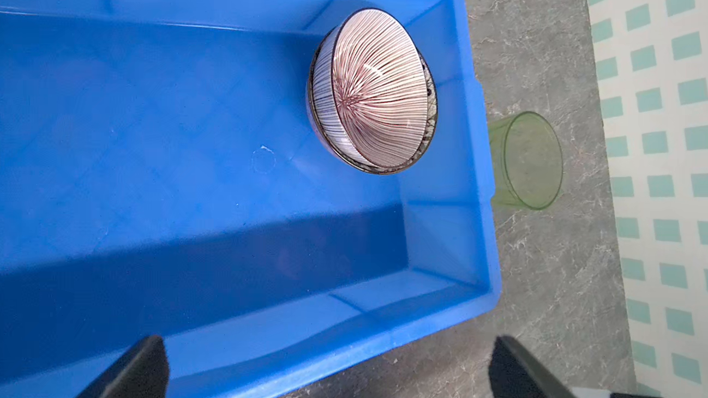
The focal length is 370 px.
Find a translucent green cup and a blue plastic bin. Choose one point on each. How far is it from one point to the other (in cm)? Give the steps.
Translucent green cup: at (523, 142), depth ≈ 32.4 cm
Blue plastic bin: at (69, 181), depth ≈ 24.2 cm
Difference across the image ≈ 34.6 cm
Depth difference = 32.4 − 24.2 = 8.2 cm
Straight-line distance = √(difference across the image² + depth difference²) = √(34.6² + 8.2²) = 35.6 cm
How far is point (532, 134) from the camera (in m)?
0.330
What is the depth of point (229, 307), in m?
0.279
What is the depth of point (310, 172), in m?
0.321
